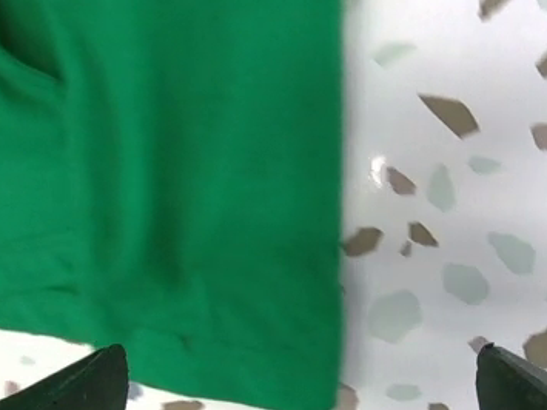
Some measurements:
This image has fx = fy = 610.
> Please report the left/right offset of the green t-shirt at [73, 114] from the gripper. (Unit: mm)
71 millimeters left
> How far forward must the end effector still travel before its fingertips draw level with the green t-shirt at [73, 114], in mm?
80 millimeters
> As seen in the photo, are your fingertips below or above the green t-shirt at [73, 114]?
below
